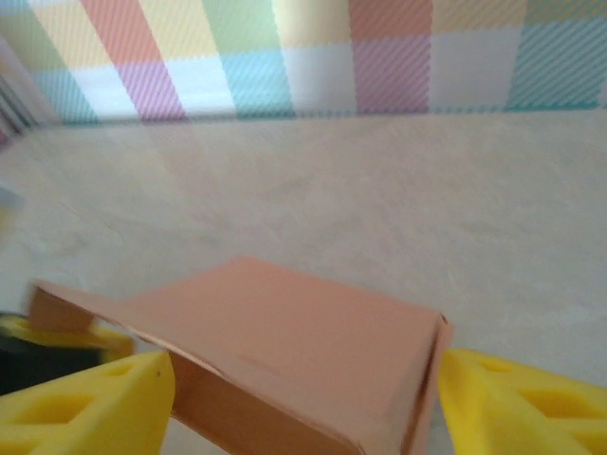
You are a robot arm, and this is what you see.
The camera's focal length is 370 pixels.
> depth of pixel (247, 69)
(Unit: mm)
approx. 488 mm
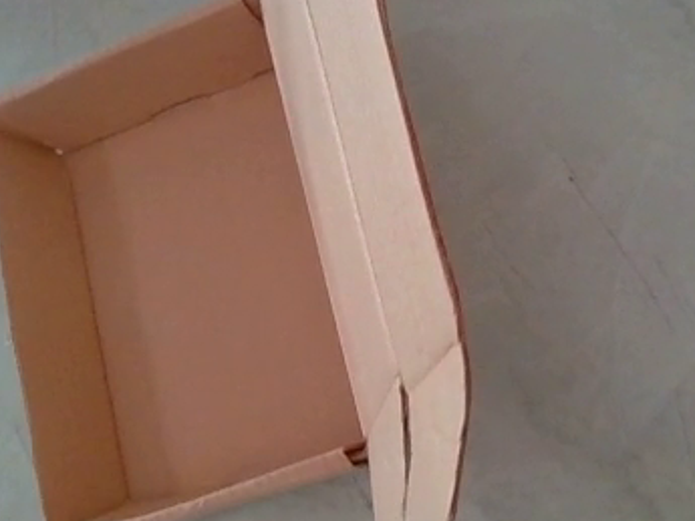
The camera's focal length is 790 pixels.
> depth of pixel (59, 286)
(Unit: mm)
approx. 292 mm
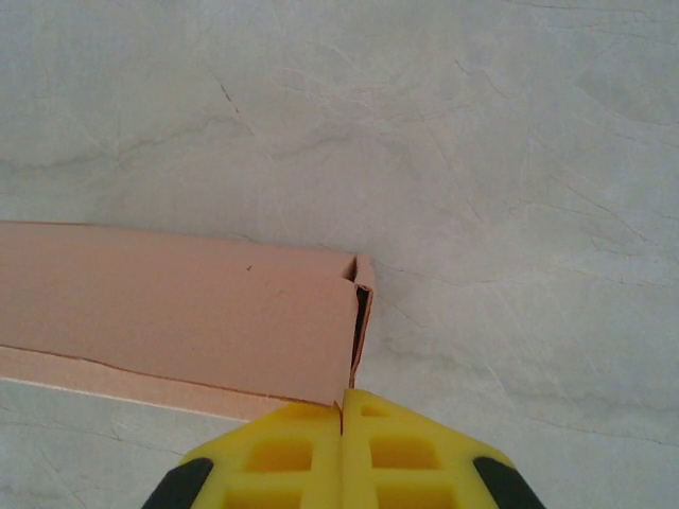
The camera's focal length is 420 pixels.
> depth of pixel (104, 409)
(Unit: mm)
approx. 223 mm
